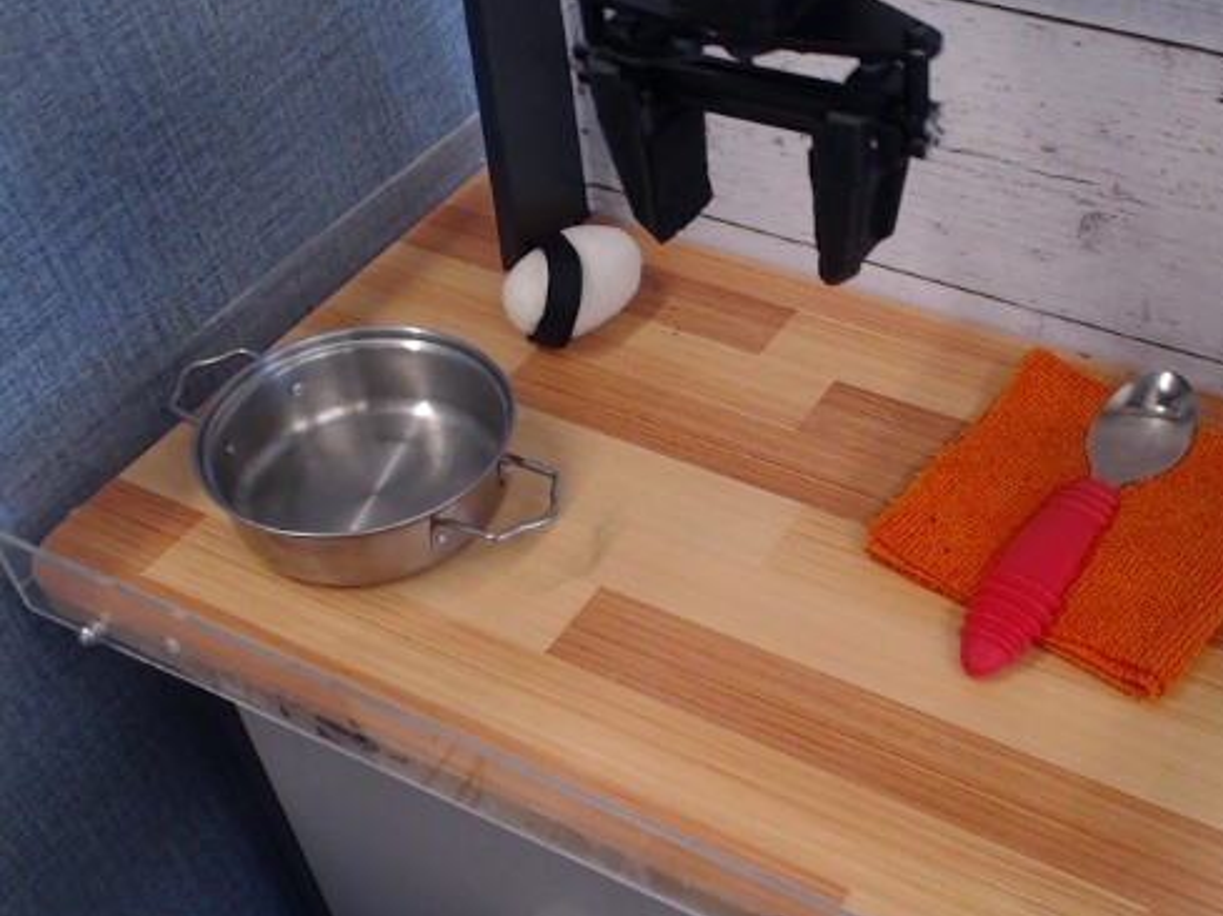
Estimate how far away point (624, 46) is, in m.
0.385
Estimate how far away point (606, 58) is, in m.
0.383
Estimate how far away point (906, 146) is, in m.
0.363
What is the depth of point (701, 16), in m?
0.360
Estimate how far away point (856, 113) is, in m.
0.356
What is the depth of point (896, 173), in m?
0.388
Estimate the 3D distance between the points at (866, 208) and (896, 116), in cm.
2.4
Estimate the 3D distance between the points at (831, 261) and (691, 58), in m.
0.062
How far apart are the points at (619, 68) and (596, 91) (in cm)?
1.0
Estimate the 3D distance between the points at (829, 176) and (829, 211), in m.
0.010
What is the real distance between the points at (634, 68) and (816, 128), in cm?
5.6
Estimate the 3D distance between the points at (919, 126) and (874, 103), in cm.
1.2
